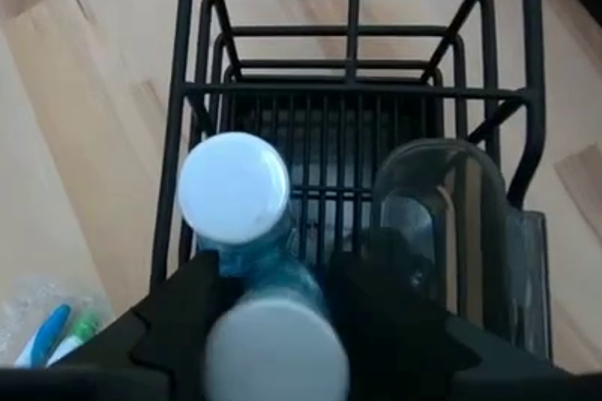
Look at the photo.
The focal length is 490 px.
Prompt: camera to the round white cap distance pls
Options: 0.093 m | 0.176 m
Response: 0.093 m

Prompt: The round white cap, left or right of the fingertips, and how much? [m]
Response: 0.009 m left

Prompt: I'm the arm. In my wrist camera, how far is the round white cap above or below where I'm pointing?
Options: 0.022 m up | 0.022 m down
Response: 0.022 m up

